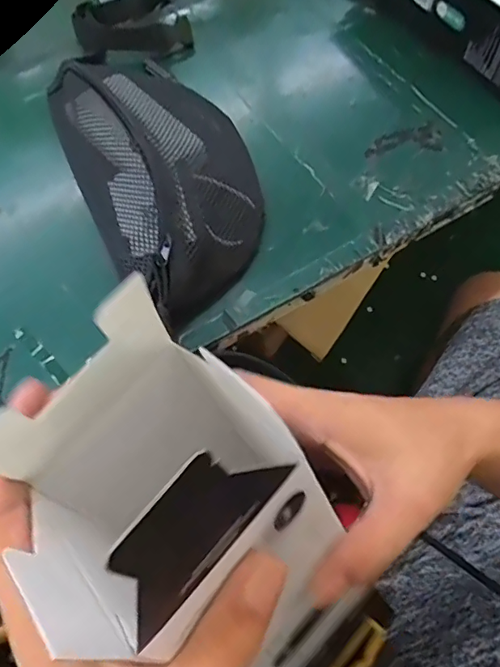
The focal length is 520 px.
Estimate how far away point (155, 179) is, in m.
0.409
